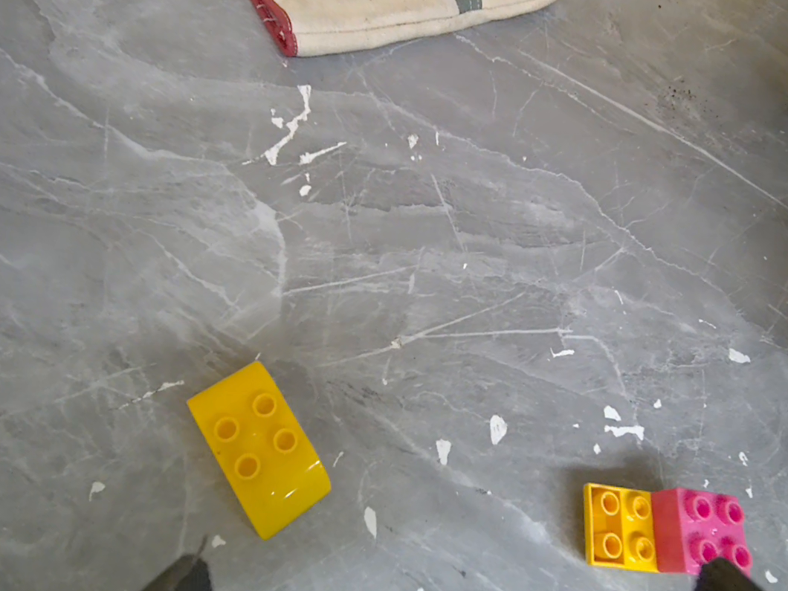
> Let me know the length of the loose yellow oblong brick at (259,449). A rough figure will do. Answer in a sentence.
The maximum extent of the loose yellow oblong brick at (259,449) is roughly 6cm.
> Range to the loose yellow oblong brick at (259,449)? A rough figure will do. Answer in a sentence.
The camera is separated from the loose yellow oblong brick at (259,449) by 20cm.
